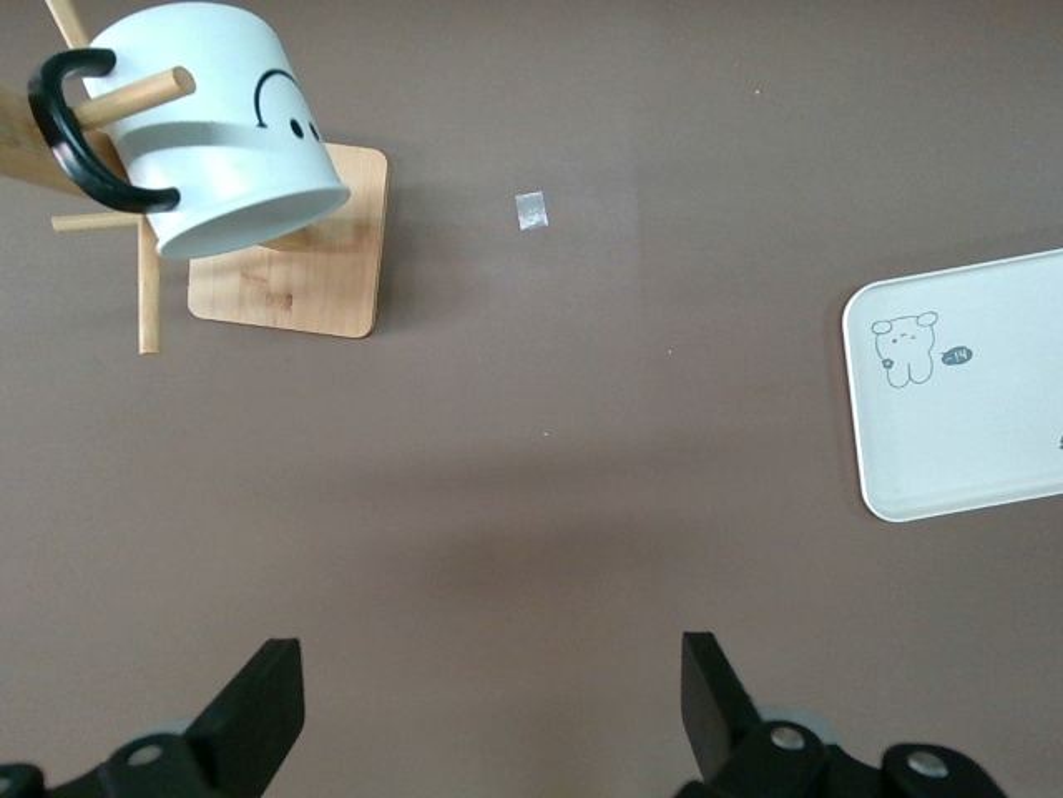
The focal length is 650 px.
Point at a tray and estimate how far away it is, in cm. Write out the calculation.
Pixel: (954, 353)
Edge pixels: (950, 269), (977, 507)
Apparent span = √((977 − 950)² + (507 − 269)²) = 240 px
Actual span ≈ 21.9 cm
Depth = focal length × actual span ÷ apparent span = 650 × 21.9 ÷ 240 = 59.3 cm
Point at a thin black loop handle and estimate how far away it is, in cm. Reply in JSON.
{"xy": [57, 123], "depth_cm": 22.3}
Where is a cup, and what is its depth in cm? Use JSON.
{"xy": [230, 170], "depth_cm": 26.6}
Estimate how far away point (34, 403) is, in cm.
56.9
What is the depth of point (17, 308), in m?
0.559
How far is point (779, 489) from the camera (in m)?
0.587
